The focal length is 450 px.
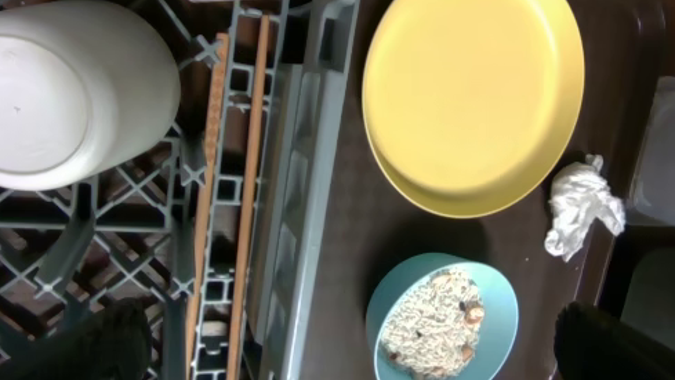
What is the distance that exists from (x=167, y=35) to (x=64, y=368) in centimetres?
21.2

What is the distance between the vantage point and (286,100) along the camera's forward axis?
0.245 metres

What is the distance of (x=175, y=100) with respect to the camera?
8.94 inches

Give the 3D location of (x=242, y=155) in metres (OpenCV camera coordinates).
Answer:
(-0.059, -0.022, 0.278)

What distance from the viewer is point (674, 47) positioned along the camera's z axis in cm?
38.5

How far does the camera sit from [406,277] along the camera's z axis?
32.6 centimetres

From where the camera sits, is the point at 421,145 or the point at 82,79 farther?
the point at 421,145

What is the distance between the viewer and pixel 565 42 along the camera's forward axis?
0.326m

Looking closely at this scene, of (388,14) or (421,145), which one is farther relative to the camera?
(421,145)

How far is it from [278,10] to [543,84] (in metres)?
0.213

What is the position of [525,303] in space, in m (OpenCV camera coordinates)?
(0.169, 0.102, 0.404)

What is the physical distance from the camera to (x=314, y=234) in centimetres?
21.3

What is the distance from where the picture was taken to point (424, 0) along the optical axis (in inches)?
11.52

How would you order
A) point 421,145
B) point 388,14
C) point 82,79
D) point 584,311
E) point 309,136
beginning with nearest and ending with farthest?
point 584,311 → point 82,79 → point 309,136 → point 388,14 → point 421,145

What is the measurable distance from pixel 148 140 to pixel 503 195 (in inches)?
10.20

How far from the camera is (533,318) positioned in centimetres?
41.2

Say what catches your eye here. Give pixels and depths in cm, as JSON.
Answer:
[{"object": "white cup", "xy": [42, 93], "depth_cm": 14.0}]

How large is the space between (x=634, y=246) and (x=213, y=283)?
1.243 ft
